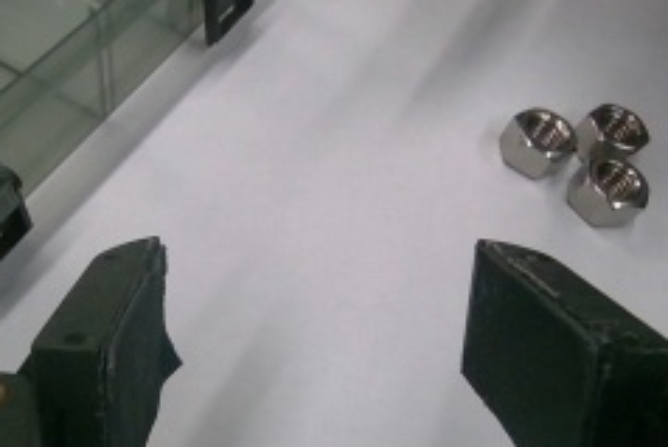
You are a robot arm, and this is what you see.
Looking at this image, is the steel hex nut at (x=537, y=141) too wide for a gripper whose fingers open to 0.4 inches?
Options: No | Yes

Yes

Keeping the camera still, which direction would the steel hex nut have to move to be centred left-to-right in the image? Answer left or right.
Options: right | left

left

